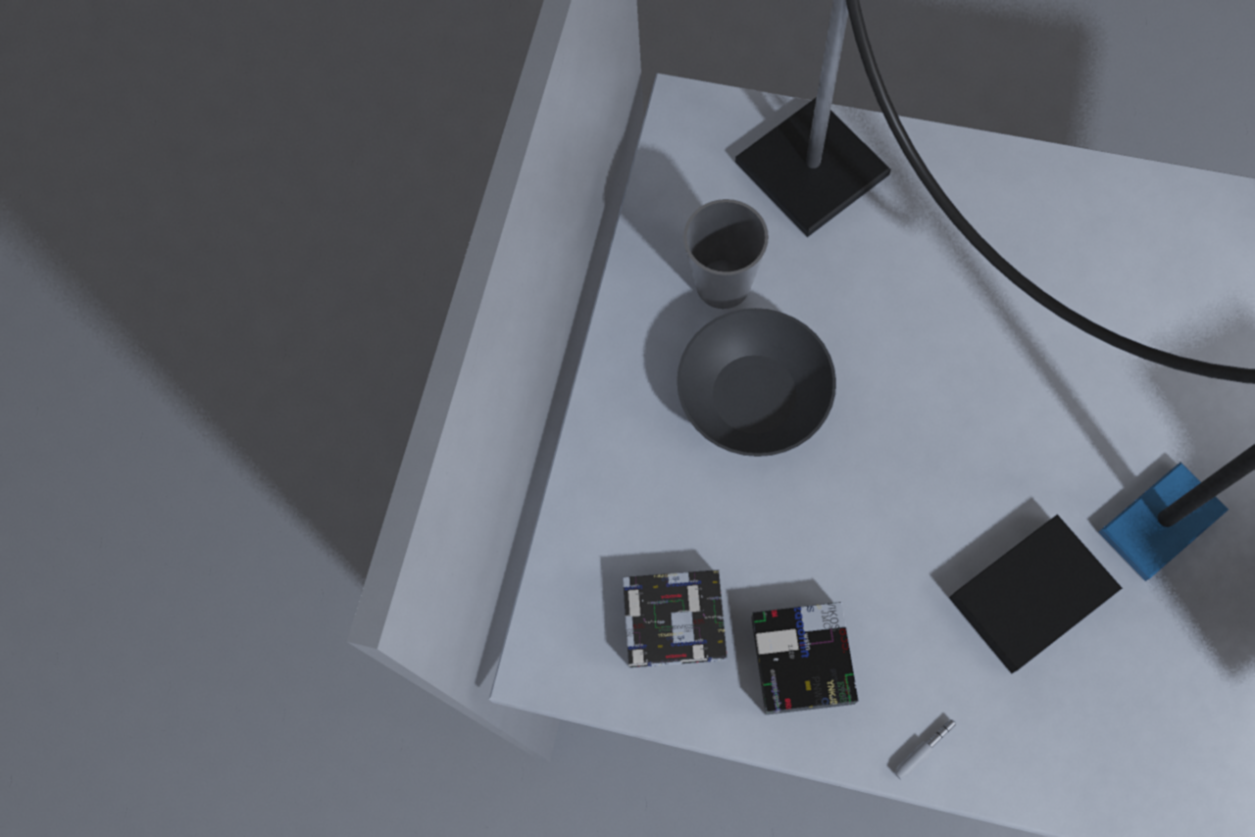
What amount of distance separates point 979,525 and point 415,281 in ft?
3.709

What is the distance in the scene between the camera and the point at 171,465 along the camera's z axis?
1.898 meters

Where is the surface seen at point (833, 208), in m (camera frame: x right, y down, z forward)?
(0.196, -0.200, 1.194)

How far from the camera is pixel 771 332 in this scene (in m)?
1.150

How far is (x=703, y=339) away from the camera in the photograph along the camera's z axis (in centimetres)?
113.9

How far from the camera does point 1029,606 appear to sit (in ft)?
3.459

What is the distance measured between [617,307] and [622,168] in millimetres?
192

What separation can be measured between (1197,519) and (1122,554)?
0.071 metres

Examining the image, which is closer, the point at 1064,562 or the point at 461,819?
the point at 1064,562

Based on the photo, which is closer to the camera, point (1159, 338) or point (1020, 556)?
point (1020, 556)

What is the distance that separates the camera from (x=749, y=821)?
1.692 metres

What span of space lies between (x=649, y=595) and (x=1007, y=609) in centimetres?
30.0

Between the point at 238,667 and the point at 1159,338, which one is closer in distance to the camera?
the point at 1159,338

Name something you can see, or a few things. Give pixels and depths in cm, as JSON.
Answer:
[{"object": "box", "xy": [804, 658], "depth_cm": 104.4}]

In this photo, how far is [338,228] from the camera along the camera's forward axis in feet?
6.615

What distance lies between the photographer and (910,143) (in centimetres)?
103.8

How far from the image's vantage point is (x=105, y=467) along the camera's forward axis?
6.239 ft

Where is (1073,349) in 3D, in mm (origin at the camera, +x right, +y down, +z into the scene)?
(408, -63, 1152)
